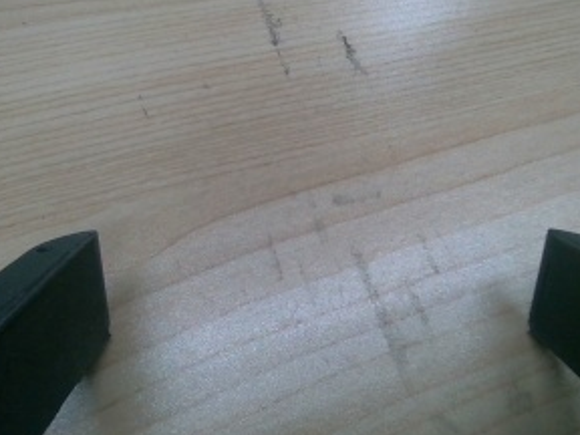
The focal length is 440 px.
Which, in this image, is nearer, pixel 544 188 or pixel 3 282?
pixel 3 282

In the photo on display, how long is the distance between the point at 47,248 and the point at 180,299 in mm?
32

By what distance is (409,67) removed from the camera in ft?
0.435

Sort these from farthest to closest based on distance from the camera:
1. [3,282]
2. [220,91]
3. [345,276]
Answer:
[220,91], [345,276], [3,282]

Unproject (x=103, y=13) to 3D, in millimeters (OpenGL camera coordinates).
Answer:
(-61, 67, -140)

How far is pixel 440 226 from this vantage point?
0.110 m

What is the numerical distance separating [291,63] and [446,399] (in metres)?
0.099

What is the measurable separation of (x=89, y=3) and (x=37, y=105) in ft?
0.144

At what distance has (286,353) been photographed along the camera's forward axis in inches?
3.73

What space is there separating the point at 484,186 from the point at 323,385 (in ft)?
0.215

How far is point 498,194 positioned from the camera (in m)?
0.114

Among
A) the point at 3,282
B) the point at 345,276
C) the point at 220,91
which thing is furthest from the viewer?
the point at 220,91

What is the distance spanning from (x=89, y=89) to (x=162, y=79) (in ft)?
0.070

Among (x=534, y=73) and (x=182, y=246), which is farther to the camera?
(x=534, y=73)

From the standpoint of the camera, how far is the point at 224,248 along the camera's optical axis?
0.105 metres

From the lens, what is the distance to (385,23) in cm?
14.1

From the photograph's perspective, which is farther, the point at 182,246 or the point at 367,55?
the point at 367,55

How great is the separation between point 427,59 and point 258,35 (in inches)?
2.07

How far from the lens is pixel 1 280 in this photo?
6.6 cm

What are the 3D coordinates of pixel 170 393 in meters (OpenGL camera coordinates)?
(-0.025, -0.037, -0.090)

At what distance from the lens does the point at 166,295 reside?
3.93 inches

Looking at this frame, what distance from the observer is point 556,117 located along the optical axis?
126 mm

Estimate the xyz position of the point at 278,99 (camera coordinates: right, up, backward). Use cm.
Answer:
(-0.3, 3.4, -12.6)
